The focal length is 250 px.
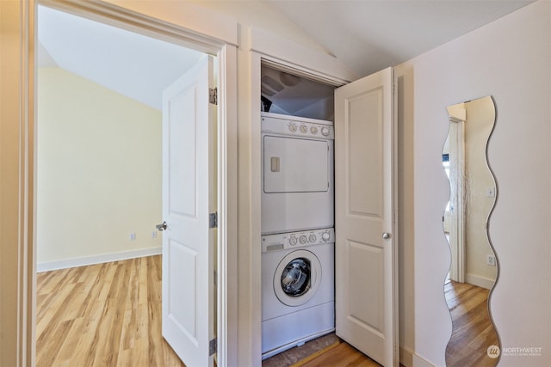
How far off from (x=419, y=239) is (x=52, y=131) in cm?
463

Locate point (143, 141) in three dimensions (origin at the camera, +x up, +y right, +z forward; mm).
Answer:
(706, -2211, 4145)

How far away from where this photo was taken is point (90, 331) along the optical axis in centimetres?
201

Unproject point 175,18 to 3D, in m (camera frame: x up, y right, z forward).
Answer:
(0.82, -0.50, 1.23)

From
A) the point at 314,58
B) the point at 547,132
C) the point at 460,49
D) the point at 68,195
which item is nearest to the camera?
the point at 547,132

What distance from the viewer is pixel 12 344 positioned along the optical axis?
0.92 meters

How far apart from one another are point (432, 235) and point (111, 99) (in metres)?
4.56

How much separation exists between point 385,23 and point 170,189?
5.78 feet

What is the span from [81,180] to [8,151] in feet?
11.0

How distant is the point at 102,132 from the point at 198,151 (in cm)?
323

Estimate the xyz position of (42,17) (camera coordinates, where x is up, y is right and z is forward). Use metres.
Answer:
(1.47, -2.07, 2.20)

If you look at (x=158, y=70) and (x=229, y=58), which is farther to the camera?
(x=158, y=70)

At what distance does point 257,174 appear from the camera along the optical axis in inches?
58.4

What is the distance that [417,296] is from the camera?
1.58m

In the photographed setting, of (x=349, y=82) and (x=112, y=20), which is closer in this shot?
(x=112, y=20)

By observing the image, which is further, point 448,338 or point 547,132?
point 448,338

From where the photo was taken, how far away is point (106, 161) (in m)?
3.86

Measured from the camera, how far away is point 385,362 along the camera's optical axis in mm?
1570

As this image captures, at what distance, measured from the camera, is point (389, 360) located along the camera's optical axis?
1.54m

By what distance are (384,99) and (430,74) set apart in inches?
11.8

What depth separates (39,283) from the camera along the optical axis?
9.90ft

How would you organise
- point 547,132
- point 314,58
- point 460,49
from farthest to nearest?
point 314,58 → point 460,49 → point 547,132

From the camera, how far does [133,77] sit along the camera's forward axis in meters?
3.13
